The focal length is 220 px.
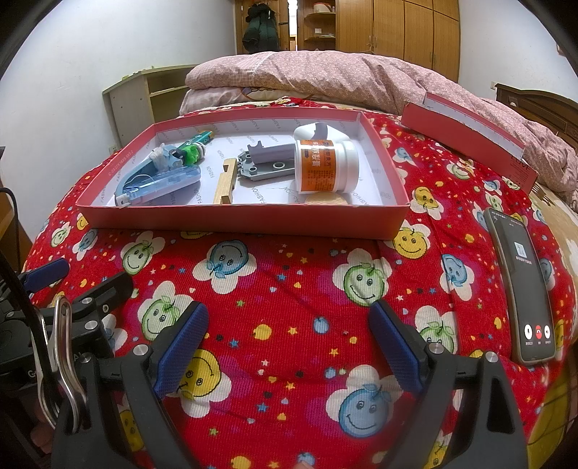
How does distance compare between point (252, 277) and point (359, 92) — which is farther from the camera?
point (359, 92)

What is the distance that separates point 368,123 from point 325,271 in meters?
0.172

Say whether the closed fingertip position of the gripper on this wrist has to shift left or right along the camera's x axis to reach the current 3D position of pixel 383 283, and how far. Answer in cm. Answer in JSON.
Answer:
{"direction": "right", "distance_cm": 5.5}

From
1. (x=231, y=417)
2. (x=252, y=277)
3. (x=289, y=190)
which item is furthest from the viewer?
(x=289, y=190)

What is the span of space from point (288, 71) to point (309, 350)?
0.780 m

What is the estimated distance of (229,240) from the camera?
145 mm

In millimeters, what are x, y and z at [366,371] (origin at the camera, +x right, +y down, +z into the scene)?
(38, 64, 92)

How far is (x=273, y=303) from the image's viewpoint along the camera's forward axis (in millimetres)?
117

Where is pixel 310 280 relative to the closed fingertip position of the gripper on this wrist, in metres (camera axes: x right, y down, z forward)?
(0.011, -0.014, -0.002)

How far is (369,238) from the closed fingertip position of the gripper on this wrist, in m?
0.067

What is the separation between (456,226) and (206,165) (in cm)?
24.1

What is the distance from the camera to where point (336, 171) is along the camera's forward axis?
0.467 feet

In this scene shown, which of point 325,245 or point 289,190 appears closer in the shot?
point 325,245

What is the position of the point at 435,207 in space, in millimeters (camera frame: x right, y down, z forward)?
(126, -31, 162)

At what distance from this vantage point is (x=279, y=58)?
60.6cm

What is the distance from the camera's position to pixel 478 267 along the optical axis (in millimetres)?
121

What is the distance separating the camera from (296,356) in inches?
3.88

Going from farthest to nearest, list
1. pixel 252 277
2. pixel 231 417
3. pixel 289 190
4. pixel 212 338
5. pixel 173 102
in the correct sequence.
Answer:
pixel 173 102, pixel 289 190, pixel 252 277, pixel 212 338, pixel 231 417

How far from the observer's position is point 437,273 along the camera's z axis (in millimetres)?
123

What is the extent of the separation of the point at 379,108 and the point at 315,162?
636 millimetres

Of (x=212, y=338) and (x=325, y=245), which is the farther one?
(x=325, y=245)

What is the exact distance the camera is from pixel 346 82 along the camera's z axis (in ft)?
1.808

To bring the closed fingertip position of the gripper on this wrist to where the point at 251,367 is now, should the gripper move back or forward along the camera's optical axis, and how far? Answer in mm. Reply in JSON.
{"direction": "back", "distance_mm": 34}

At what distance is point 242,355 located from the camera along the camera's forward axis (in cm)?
9.9

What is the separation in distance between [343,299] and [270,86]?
735 mm

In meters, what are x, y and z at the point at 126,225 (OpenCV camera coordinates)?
(-0.136, -0.015, 0.149)

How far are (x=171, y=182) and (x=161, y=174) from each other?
1.7cm
